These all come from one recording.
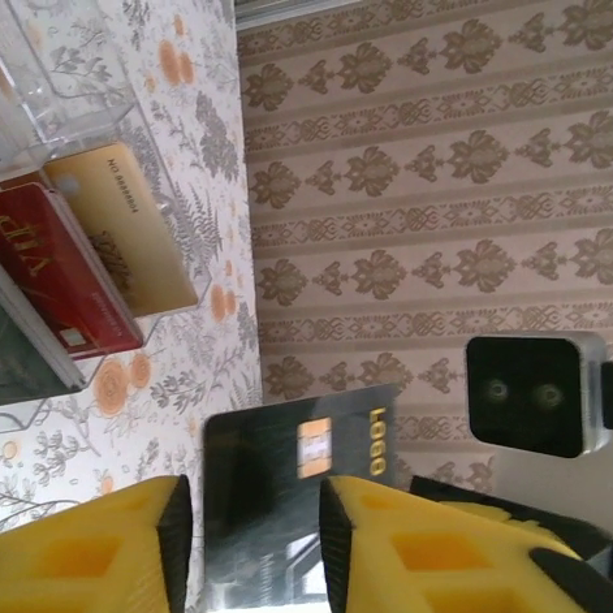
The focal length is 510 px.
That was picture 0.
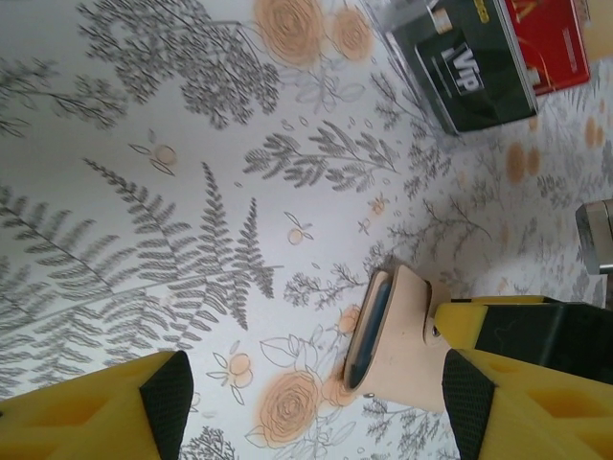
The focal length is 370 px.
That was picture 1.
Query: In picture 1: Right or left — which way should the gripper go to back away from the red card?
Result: left
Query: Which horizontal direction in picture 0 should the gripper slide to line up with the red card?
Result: left
